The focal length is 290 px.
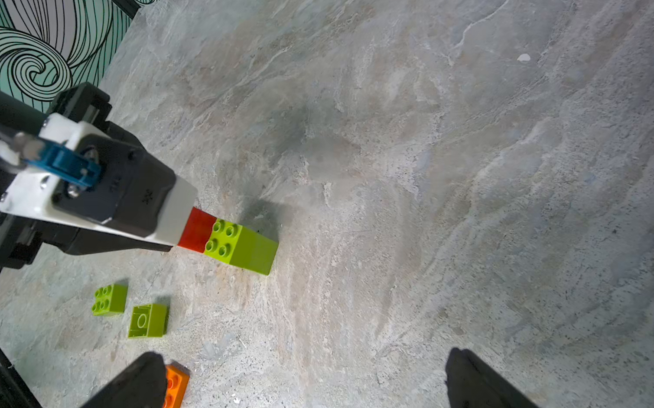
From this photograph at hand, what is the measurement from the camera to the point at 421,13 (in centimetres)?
30.0

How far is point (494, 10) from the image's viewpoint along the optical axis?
27.0 centimetres

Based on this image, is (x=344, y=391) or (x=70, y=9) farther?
(x=70, y=9)

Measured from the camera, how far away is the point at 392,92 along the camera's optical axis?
0.284m

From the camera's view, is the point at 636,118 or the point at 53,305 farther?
the point at 53,305

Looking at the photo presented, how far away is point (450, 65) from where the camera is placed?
270 millimetres

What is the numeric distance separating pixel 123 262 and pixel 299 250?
0.263 metres

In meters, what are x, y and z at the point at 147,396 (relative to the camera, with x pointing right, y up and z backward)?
(-0.056, -0.055, -0.086)

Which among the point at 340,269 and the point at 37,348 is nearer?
the point at 340,269

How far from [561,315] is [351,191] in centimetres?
16.0

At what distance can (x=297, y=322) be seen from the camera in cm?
24.9

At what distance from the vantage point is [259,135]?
1.103ft

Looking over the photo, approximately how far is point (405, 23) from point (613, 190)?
217 millimetres

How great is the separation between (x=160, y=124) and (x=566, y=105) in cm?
47.8

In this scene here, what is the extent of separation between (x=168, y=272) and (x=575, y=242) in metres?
0.366

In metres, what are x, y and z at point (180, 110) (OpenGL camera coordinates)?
(-0.221, 0.131, -0.418)

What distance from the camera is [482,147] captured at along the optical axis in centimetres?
23.8

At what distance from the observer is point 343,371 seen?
224mm

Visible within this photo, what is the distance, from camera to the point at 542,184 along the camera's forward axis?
0.705 feet

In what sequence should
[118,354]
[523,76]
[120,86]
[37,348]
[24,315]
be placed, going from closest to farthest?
[523,76], [118,354], [37,348], [24,315], [120,86]

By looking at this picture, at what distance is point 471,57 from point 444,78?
2.6 cm

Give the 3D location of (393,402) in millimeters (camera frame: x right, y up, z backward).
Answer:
(44, -127, -206)

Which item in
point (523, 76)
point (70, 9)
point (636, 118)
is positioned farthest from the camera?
point (70, 9)
